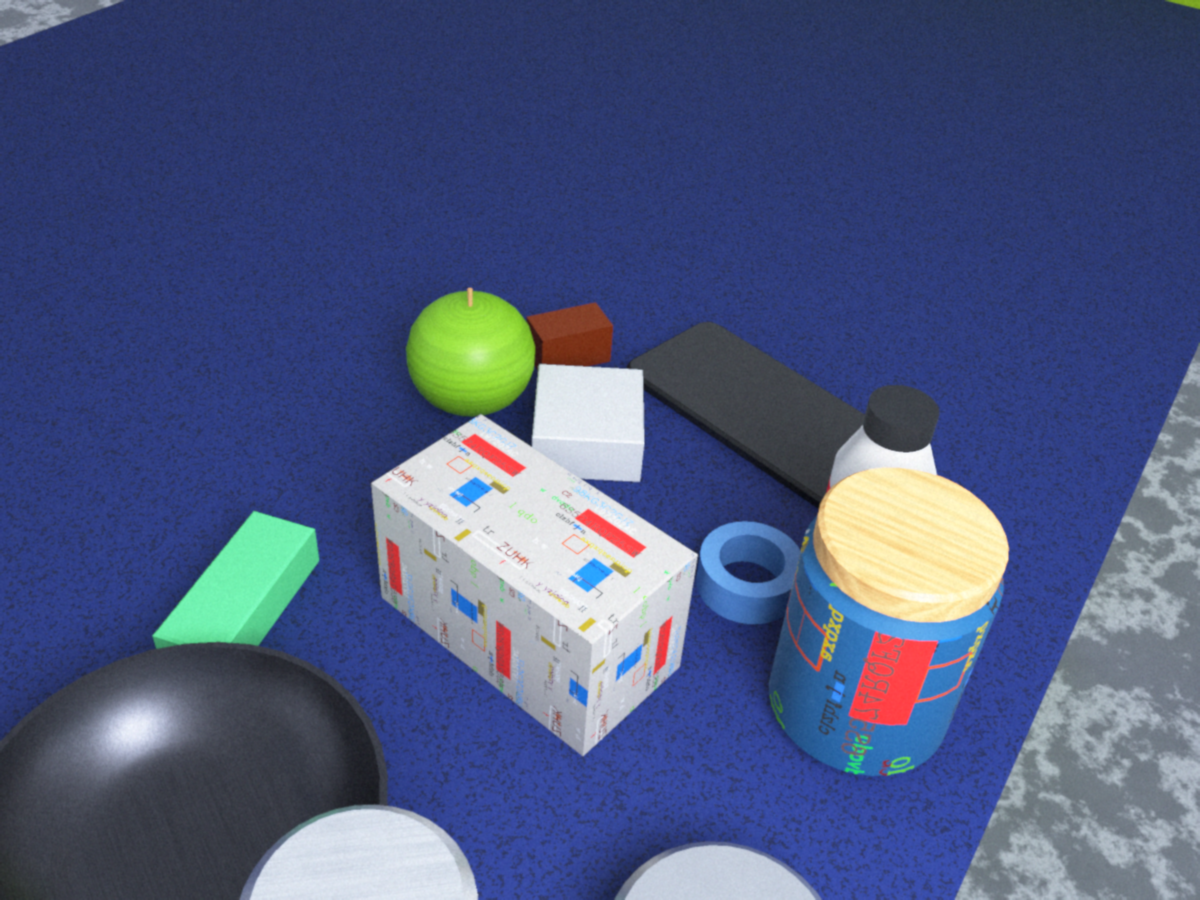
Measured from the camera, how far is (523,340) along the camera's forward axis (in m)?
0.649

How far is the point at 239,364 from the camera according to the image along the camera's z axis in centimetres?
69.9

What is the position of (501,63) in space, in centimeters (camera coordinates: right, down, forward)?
(-8.4, -33.0, 102.7)

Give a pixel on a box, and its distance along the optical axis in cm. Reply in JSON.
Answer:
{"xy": [591, 420], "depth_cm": 63.6}

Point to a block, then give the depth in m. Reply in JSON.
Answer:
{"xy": [244, 585], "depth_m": 0.542}

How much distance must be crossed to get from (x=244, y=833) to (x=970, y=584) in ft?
0.969

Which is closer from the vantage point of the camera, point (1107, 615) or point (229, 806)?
point (229, 806)

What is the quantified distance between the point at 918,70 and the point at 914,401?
65.1 centimetres

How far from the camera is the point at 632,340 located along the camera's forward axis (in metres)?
0.739

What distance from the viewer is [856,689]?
0.474m

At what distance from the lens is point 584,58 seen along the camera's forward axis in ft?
3.427

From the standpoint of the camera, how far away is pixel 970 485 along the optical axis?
657mm

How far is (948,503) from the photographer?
0.477 meters

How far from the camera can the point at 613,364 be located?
720mm

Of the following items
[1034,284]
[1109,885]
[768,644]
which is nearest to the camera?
[768,644]

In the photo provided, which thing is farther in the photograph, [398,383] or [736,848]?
[398,383]

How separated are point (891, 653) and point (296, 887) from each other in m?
0.234

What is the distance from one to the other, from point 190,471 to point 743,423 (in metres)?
0.299

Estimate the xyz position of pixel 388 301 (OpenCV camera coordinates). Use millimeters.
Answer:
(-133, -93, 755)
